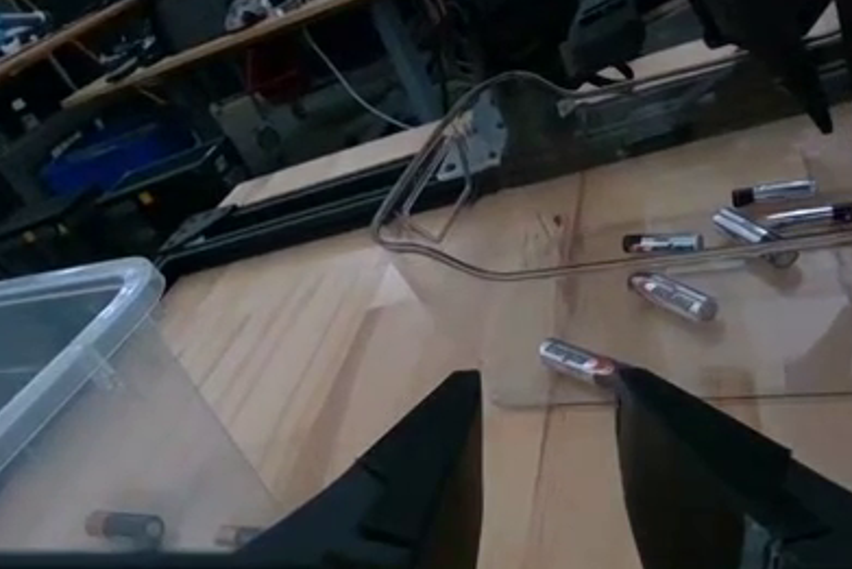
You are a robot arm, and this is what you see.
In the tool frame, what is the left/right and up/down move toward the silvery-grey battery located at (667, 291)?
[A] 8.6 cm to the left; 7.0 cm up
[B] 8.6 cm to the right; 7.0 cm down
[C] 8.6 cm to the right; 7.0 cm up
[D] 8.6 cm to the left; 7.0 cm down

B

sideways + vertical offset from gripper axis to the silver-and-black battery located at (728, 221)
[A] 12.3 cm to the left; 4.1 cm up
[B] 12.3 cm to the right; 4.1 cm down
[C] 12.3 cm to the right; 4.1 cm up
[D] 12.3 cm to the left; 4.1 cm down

B

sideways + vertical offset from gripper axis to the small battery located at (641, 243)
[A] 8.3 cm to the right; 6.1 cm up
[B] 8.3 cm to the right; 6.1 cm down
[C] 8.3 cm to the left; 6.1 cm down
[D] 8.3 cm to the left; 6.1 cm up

B

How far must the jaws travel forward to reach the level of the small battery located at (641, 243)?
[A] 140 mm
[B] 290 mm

B

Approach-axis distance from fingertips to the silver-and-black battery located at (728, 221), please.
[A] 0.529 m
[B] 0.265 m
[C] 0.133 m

B

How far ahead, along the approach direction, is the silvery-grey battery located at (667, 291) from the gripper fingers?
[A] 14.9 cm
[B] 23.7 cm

B

